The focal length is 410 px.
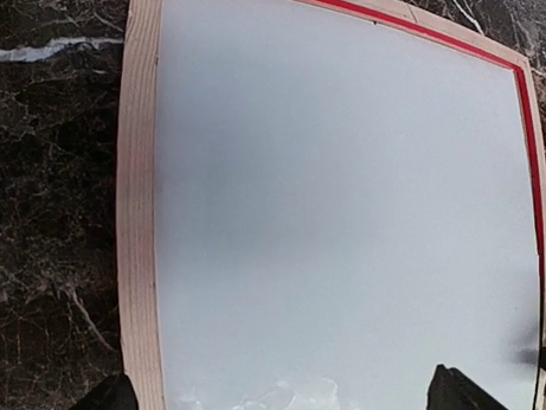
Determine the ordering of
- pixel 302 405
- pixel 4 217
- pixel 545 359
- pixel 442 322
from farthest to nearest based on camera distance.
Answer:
1. pixel 545 359
2. pixel 442 322
3. pixel 302 405
4. pixel 4 217

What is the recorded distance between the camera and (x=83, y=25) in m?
0.17

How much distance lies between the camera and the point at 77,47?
0.17 m

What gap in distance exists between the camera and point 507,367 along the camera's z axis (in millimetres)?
276

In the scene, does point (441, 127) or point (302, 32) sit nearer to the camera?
point (302, 32)

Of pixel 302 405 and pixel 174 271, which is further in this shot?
pixel 302 405

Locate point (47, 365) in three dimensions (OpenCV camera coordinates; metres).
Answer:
(-0.099, 0.072, 0.152)

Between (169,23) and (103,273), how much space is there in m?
0.12

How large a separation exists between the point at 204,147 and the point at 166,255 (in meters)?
0.05

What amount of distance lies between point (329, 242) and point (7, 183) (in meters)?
0.16

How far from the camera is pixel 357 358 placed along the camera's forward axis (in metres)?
0.21

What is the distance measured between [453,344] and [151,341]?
196 mm

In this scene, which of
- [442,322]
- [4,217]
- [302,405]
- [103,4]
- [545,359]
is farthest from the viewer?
[545,359]

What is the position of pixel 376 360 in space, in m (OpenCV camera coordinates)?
(0.060, 0.091, 0.220)

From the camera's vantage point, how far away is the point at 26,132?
0.511ft

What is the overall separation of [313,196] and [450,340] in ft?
0.46

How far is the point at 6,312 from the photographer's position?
0.15m

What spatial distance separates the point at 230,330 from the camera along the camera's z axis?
0.611 ft

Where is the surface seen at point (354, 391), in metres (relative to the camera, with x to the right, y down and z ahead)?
(0.046, 0.107, 0.213)

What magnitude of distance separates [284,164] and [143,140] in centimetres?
7.3

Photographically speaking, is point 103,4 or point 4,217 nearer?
point 4,217

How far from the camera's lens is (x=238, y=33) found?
0.20 metres

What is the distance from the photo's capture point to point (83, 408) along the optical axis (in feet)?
0.24
